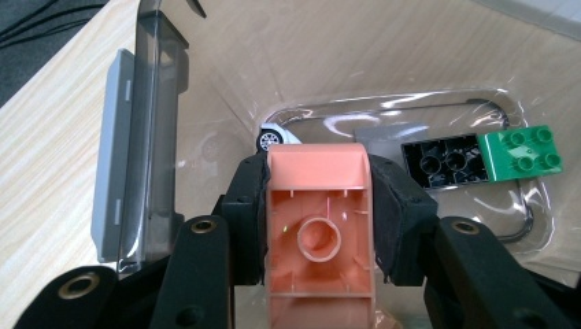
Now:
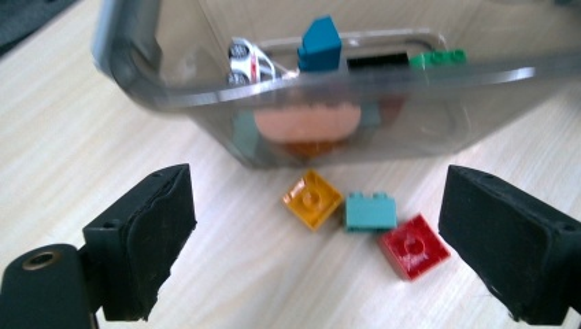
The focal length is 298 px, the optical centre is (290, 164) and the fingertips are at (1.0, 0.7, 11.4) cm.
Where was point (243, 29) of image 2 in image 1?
[264, 85]
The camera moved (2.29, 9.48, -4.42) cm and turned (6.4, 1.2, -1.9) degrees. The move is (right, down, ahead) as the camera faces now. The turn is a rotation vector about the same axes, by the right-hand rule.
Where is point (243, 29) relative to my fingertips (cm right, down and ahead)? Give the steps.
Same point in image 1: (264, 85)
Lens distortion: small
Without the rotation = (264, 85) rotated by (-6.4, -1.2, 1.9) degrees = (260, 119)
Disparity in y = 119 - 29 = 90 px
Pixels from centre = 119 - 164 = -45 px
Depth = (focal length · move down - pixels from centre · move ahead) / disparity = (298 · 9.48 - (-45) · (-4.42)) / 90 = (2825.04 - 198.9) / 90 = 2626.14 / 90 = 29.2 cm
Right of the camera = (x - centre x) · depth / focal length = (243 - 290) · 29.2 / 298 = -4.6 cm
Down from the camera = (y - centre y) · depth / focal length = (29 - 164) · 29.2 / 298 = -13.2 cm
From the fingertips = (right, down, depth) - fingertips = (-4.6, -13.2, 29.2) - (1.0, 0.7, 11.4) = (-5.6, -13.9, 17.8) cm
Between the fingers? no
